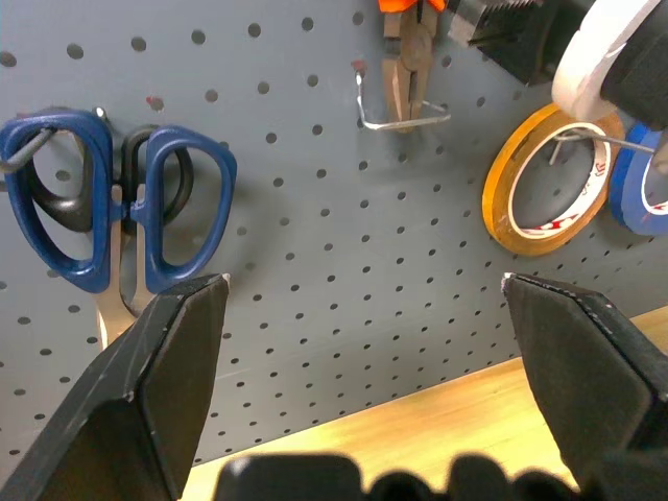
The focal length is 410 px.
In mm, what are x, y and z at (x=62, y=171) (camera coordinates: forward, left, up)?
(184, 122, 36)

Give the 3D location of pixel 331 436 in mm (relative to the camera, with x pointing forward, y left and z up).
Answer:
(338, 1, -153)

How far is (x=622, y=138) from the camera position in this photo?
26.0cm

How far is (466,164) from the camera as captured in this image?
0.823ft

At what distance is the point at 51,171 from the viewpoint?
0.599 feet

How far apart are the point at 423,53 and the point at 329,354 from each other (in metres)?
0.208

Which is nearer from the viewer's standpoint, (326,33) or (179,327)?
(179,327)

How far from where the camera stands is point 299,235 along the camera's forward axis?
244 mm

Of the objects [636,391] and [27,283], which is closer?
[636,391]

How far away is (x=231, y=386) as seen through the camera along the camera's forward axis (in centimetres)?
29.5

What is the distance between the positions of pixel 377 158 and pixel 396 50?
5.7 centimetres

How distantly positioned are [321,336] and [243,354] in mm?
55

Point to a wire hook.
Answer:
(401,125)

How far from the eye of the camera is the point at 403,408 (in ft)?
1.156

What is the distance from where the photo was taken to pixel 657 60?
106mm

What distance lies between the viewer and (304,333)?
287mm

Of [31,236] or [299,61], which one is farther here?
[299,61]
